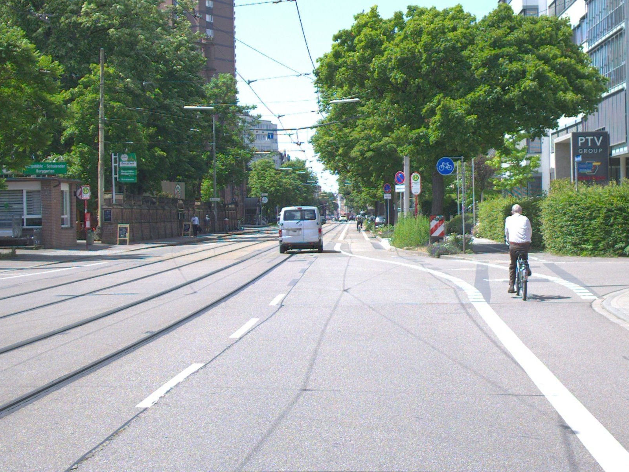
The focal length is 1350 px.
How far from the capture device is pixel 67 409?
1071 centimetres

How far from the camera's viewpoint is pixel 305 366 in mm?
13563

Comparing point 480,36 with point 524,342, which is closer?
point 524,342

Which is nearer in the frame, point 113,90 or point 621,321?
point 621,321

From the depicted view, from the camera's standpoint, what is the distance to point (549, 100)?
4641 centimetres

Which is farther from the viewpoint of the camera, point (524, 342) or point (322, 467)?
point (524, 342)

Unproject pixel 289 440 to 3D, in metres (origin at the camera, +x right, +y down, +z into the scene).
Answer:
(-0.17, 1.38, 9.18)

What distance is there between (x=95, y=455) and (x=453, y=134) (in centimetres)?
3685

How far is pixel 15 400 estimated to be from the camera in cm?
1127

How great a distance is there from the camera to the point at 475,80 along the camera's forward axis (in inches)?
1834

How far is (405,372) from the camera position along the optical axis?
43.7 ft

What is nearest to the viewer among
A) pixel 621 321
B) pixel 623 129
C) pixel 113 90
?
pixel 621 321

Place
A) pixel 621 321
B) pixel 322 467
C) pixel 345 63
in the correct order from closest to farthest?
pixel 322 467 < pixel 621 321 < pixel 345 63

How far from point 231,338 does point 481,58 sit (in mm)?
31995

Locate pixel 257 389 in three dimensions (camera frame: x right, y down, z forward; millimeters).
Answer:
(-496, 1327, 11737)

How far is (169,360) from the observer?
14.0 meters

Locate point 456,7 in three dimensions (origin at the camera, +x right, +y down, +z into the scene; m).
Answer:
(5.30, -8.47, 50.21)

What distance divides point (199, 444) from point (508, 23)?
40.4m

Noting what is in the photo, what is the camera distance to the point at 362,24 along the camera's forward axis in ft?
166

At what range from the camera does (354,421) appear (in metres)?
10.1

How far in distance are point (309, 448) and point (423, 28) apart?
4023 cm

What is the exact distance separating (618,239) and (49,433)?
30639mm

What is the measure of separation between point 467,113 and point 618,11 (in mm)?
32860
